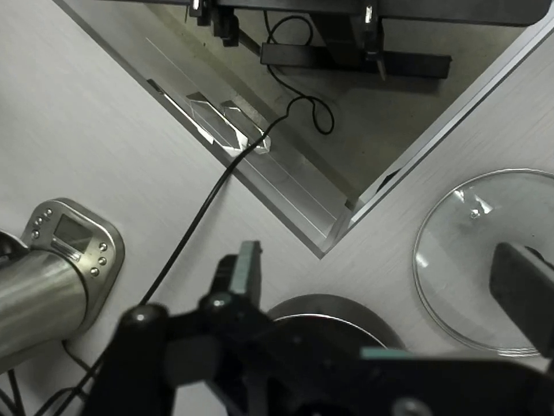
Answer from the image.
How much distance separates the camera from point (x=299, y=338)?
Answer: Point (x=299, y=338) appears at a camera distance of 0.094m.
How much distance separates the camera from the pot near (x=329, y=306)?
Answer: The pot near (x=329, y=306) appears at a camera distance of 0.549m.
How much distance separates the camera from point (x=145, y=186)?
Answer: Point (x=145, y=186) appears at a camera distance of 0.705m.
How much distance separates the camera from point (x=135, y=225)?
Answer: Point (x=135, y=225) appears at a camera distance of 0.723m.
